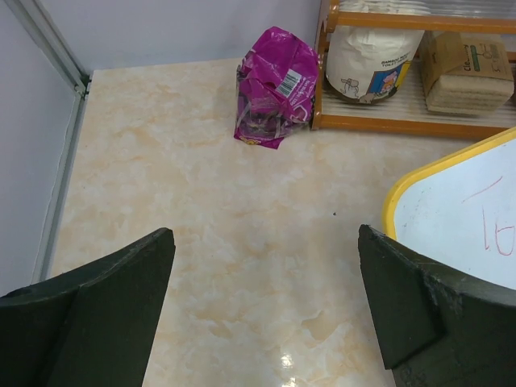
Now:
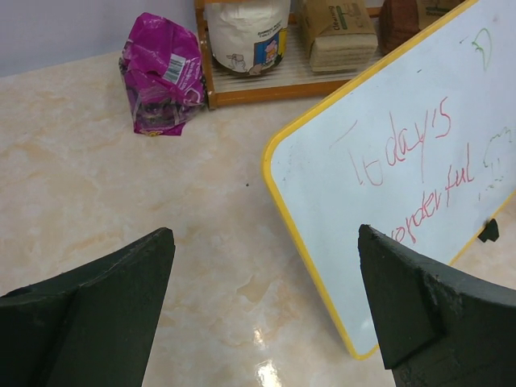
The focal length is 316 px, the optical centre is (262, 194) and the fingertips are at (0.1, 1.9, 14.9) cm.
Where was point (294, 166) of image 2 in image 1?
[420, 214]
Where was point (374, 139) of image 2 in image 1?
[513, 203]
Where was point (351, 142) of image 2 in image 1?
[488, 200]
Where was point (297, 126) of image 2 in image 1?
[435, 171]
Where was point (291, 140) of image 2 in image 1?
[425, 184]
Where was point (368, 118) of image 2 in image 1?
[514, 178]
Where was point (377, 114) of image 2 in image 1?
out of view
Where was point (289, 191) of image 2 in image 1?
[406, 239]
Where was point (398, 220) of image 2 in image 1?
out of view
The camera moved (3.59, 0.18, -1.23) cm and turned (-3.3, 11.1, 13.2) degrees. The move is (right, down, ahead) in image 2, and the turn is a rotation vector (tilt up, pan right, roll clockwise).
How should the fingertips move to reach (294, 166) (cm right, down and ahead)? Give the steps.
Match in image 1: (420, 214)
Lens distortion: small
With the camera's turn undone = (420, 214) rotated by (3.3, -11.1, -13.2) degrees = (348, 168)
Parallax in x = 348 - 294 = 54 px
Pixels from centre = 348 - 262 = 86 px
Depth = (focal length * move right - pixels from centre * move ahead) / parallax = (316 * 3.59 - 86 * (-1.23)) / 54 = (1134.44 - (-105.78)) / 54 = 1240.22 / 54 = 23.0 cm
Right of the camera = (x - centre x) * depth / focal length = (294 - 262) * 23.0 / 316 = 2.3 cm
Down from the camera = (y - centre y) * depth / focal length = (166 - 194) * 23.0 / 316 = -2.0 cm
Offset = (right, down, depth) - fingertips = (2.3, -2.0, 23.0) - (0.1, 1.9, 14.9) = (2.2, -3.9, 8.1) cm
Is that point where the fingertips would close? no
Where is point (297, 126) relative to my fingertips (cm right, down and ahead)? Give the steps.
Match in image 1: (435, 171)
Lens distortion: small
With the camera's turn undone = (435, 171) rotated by (3.3, -11.1, -13.2) degrees = (353, 126)
Parallax in x = 353 - 297 = 56 px
Pixels from centre = 353 - 262 = 91 px
Depth = (focal length * move right - pixels from centre * move ahead) / parallax = (316 * 3.59 - 91 * (-1.23)) / 56 = (1134.44 - (-111.93)) / 56 = 1246.37 / 56 = 22.3 cm
Right of the camera = (x - centre x) * depth / focal length = (297 - 262) * 22.3 / 316 = 2.5 cm
Down from the camera = (y - centre y) * depth / focal length = (126 - 194) * 22.3 / 316 = -4.8 cm
Offset = (right, down, depth) - fingertips = (2.5, -4.8, 22.3) - (0.1, 1.9, 14.9) = (2.4, -6.7, 7.4) cm
Is that point where the fingertips would close? no
